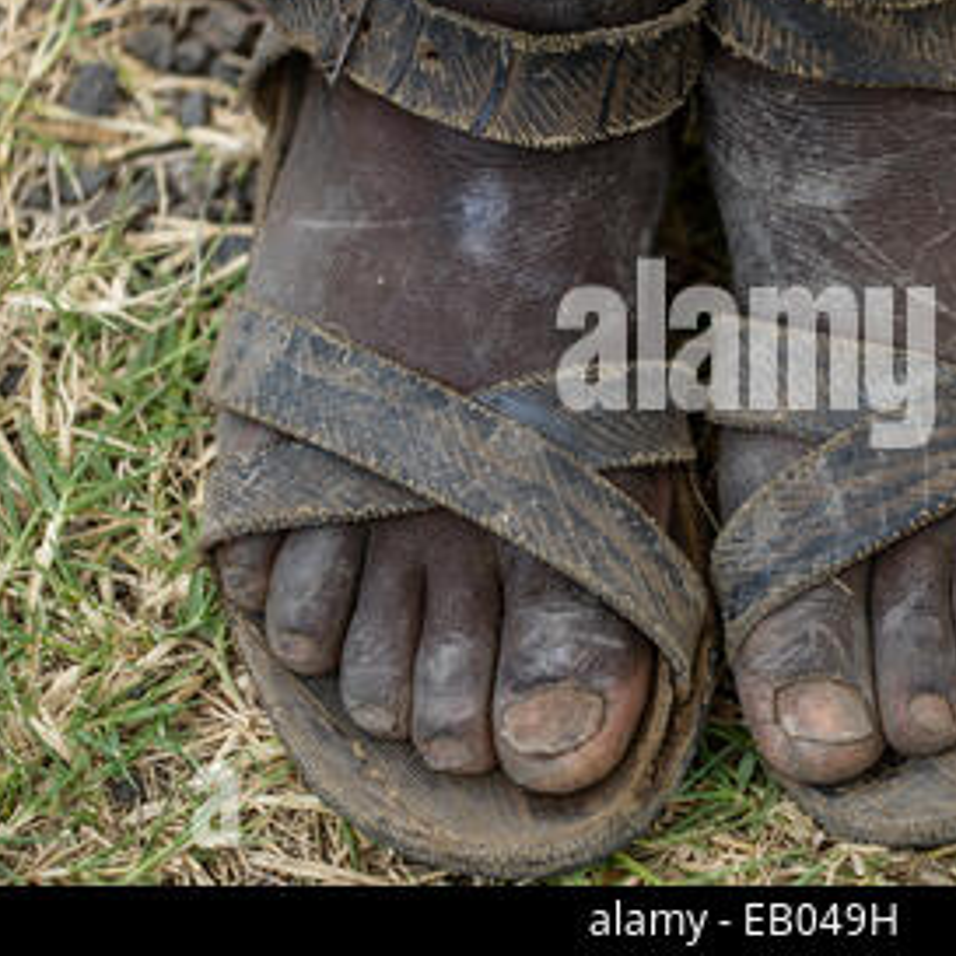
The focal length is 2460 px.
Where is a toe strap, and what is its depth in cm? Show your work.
Pixel: (449, 467)
Opposite edges: (211, 383), (705, 590)
Apparent span = sqrt((705 - 211)^2 + (590 - 383)^2) = 536 px
Actual span ≈ 11.1 cm
Distance = focal length * actual span / apparent span = 2460 * 11.1 / 536 = 50.9 cm
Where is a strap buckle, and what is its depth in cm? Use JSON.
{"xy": [341, 5], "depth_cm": 50.9}
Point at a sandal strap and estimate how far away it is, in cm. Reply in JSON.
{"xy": [425, 33], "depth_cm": 50.6}
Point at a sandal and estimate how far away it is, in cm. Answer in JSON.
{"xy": [442, 428], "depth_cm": 51.0}
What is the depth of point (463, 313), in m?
0.52
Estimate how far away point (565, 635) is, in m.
0.51
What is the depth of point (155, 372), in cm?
57.8
